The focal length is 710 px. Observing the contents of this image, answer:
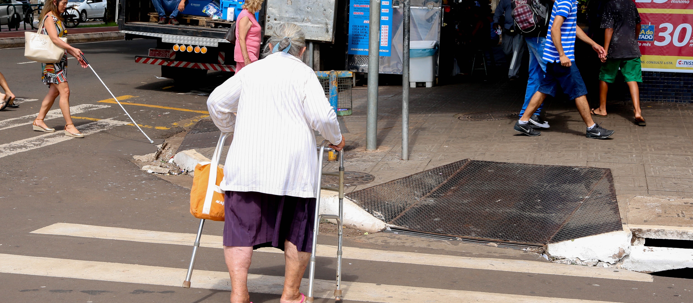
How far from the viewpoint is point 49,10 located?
28.1ft

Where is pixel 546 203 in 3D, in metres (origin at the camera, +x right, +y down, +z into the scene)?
(1.70, 0.44, 6.02)

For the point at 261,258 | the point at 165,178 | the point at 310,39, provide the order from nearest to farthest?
the point at 261,258 → the point at 165,178 → the point at 310,39

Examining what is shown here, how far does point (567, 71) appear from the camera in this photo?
775cm

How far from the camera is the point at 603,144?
7.79 m

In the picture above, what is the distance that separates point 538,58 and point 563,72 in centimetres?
47

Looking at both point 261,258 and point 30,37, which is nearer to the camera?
point 261,258

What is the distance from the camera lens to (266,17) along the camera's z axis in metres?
12.0

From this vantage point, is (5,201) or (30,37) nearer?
(5,201)

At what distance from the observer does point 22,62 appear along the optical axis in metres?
16.0

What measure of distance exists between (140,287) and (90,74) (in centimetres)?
1124

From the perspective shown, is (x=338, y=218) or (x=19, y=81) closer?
(x=338, y=218)

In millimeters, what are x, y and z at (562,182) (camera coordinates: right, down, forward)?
(1976, 281, 6488)

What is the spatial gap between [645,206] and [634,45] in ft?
12.1

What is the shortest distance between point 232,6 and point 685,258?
1076cm

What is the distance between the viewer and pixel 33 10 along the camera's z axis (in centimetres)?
2779

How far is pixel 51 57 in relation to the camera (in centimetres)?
841

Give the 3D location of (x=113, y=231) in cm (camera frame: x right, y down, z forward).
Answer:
(-178, 61, 541)

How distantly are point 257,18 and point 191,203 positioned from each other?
863 centimetres

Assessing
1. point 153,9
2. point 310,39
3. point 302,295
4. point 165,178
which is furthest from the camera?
point 153,9

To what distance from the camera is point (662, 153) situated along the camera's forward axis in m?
7.29

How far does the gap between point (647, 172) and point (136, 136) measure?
6104 millimetres

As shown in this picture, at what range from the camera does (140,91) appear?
1275 cm
